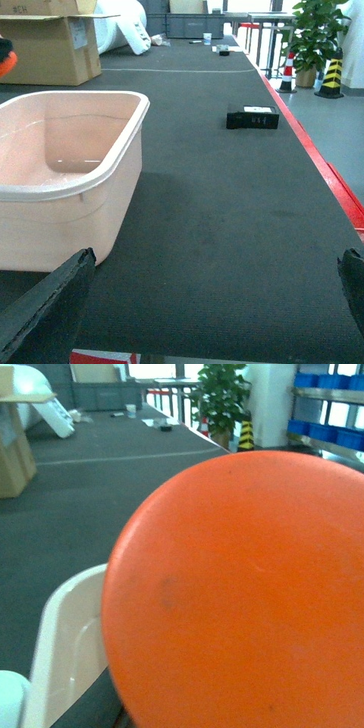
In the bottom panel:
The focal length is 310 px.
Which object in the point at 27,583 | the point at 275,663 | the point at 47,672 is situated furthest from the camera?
the point at 27,583

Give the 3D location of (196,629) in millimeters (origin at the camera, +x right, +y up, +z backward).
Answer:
(3, -16, -60)

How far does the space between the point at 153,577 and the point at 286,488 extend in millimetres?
37

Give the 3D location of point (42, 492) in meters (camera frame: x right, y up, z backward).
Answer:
(-0.421, 0.163, -0.971)

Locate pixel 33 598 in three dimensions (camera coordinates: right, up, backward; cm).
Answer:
(-24.9, -8.9, -53.1)

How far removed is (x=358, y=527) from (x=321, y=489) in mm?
12

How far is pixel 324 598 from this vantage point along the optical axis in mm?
60

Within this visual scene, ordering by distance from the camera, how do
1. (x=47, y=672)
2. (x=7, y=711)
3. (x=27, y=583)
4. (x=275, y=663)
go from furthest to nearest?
(x=27, y=583)
(x=7, y=711)
(x=47, y=672)
(x=275, y=663)

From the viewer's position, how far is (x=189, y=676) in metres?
0.056

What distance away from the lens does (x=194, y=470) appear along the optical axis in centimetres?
7.7

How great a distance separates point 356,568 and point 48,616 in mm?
252

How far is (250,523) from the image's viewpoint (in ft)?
0.221

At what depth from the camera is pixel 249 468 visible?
0.073 meters

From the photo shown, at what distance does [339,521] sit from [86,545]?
664 mm

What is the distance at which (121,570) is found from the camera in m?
0.065

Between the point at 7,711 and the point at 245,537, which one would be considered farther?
the point at 7,711

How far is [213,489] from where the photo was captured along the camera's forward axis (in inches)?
2.83

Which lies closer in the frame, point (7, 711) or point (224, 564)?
point (224, 564)

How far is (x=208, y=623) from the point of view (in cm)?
6.0

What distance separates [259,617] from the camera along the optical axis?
0.197ft

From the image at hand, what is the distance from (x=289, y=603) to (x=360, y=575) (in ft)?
0.054

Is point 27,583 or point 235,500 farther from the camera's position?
point 27,583

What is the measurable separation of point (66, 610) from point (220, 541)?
24.6 cm
